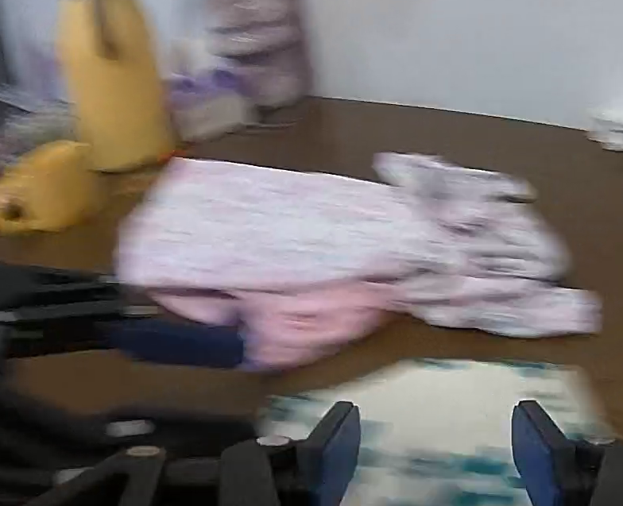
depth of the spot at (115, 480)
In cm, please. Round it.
8 cm
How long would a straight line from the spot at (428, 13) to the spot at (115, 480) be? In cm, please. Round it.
69 cm
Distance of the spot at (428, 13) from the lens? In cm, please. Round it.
67 cm
